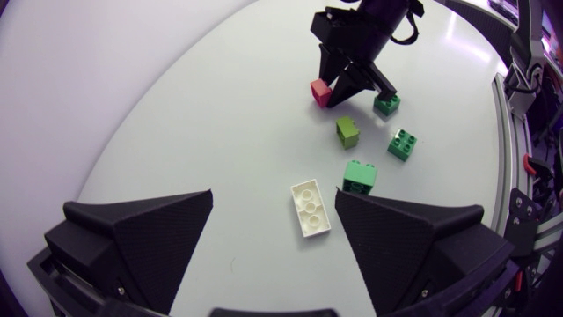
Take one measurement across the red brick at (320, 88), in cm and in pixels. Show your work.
Physical size ≈ 3.9 cm
Opposite edges: (315, 79), (327, 102)
Apparent size = √((327 − 315)² + (102 − 79)²) = 26 px
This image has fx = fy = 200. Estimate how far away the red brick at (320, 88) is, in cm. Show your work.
Depth = focal length × physical size ÷ apparent size = 200 × 3.9 ÷ 26 = 30.0 cm
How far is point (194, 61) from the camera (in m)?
0.528
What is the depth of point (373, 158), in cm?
24.3
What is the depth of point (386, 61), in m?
0.323
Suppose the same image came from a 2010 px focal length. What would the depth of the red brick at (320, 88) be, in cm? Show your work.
Depth = focal length × physical size ÷ apparent size = 2010 × 3.9 ÷ 26 = 301.5 cm
